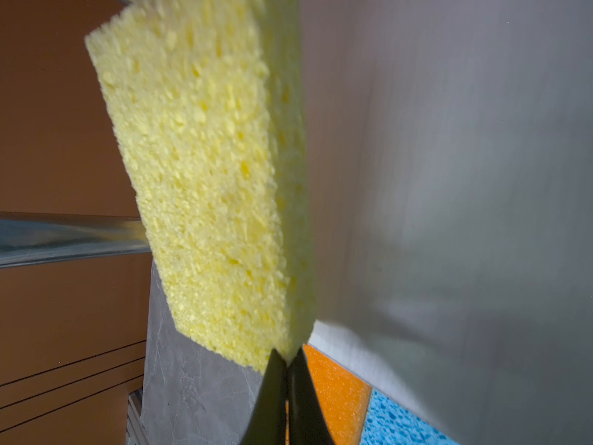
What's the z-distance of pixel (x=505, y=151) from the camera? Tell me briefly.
Estimated at 73 mm.
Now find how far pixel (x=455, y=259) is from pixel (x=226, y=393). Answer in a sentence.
That's roughly 290 mm.
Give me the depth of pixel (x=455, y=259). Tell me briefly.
About 82 mm from the camera.
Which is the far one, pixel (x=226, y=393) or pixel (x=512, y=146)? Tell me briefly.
Pixel (x=226, y=393), by depth.
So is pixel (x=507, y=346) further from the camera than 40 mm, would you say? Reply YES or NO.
YES
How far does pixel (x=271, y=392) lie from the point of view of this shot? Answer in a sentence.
It's roughly 71 mm from the lens.
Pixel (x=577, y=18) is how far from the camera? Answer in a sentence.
That's 64 mm.
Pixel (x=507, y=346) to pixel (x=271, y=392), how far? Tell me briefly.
About 68 mm apart.
